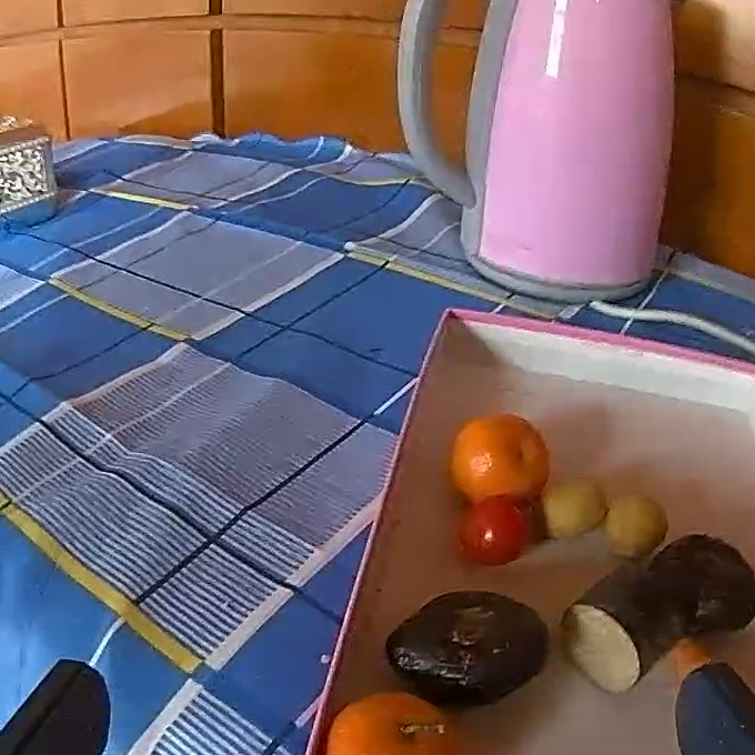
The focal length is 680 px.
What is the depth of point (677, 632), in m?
0.217
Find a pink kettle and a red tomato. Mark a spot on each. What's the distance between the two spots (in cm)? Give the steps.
Pink kettle: pixel (560, 189), depth ≈ 40.1 cm
Red tomato: pixel (497, 524), depth ≈ 25.1 cm
Offset across the image ≈ 20.9 cm
Depth offset = 40.1 − 25.1 = 15.0 cm
Distance = √(offset across the image² + depth offset²) = √(20.9² + 15.0²) = 25.7 cm
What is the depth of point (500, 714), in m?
0.211
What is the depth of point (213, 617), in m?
0.237
